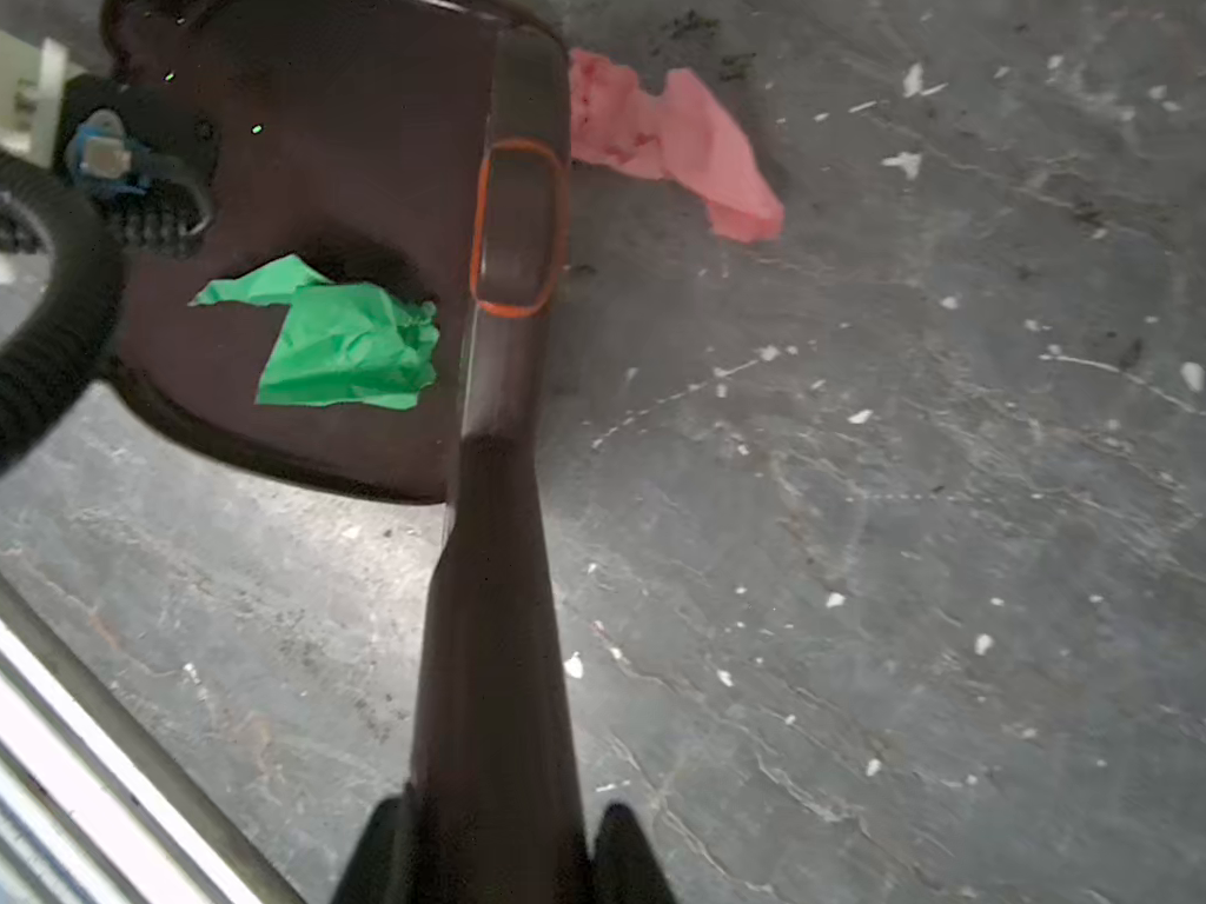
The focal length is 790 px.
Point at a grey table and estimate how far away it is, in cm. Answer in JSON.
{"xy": [1074, 537], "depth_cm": 26.5}
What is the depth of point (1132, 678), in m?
0.27
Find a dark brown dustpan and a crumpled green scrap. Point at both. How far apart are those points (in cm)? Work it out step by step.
Dark brown dustpan: pixel (326, 72), depth ≈ 28.0 cm
Crumpled green scrap: pixel (353, 340), depth ≈ 26.6 cm
Difference across the image ≈ 9.1 cm
Depth difference = 28.0 - 26.6 = 1.4 cm
Distance = sqrt(difference across the image^2 + depth difference^2) = sqrt(9.1^2 + 1.4^2) = 9.2 cm
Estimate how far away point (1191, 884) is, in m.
0.27
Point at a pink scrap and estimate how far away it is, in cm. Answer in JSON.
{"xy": [671, 140], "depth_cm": 27.4}
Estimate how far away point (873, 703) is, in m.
0.28
